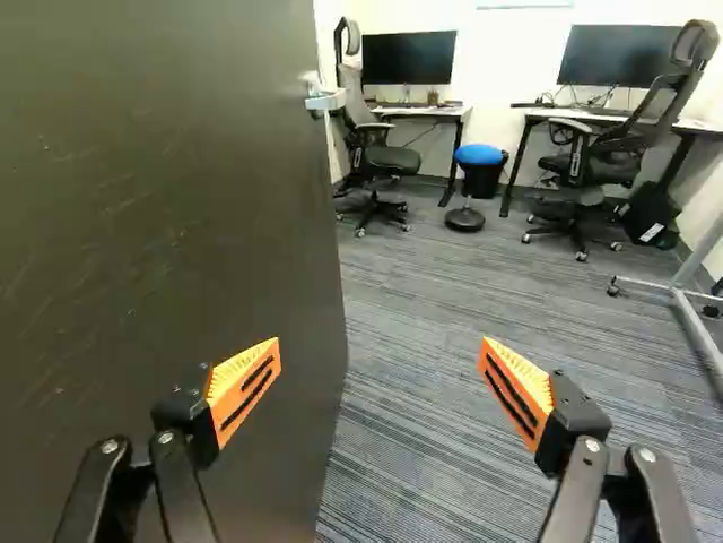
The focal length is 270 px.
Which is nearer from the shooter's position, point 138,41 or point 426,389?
point 138,41

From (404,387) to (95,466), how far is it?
1.118 meters

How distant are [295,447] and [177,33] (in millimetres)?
672

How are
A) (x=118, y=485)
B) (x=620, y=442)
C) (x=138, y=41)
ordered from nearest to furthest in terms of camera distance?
1. (x=118, y=485)
2. (x=138, y=41)
3. (x=620, y=442)

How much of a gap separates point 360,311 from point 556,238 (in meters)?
1.663

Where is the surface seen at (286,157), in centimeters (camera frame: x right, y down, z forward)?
(-14.1, -20.9, 44.7)

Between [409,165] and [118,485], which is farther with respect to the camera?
[409,165]

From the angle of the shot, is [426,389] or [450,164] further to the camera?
[450,164]

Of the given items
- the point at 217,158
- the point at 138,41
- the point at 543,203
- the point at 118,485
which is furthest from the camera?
the point at 543,203

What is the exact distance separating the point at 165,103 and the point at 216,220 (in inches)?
4.20

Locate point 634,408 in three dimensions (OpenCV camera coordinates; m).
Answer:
(1.028, 0.489, 1.018)

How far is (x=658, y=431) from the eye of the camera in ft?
3.102

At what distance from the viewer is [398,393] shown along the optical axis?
1.101 metres

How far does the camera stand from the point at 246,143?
334 millimetres

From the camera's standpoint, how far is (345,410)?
1.050 meters

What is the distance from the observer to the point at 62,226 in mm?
151

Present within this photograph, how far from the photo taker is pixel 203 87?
25.4cm

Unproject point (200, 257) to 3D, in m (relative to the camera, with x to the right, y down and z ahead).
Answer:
(-0.170, -0.026, 0.267)

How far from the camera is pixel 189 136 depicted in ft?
0.793

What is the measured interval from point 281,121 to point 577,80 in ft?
8.454

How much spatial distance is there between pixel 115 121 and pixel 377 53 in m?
2.865

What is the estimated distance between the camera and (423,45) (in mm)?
2177

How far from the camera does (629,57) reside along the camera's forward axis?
68.38 inches
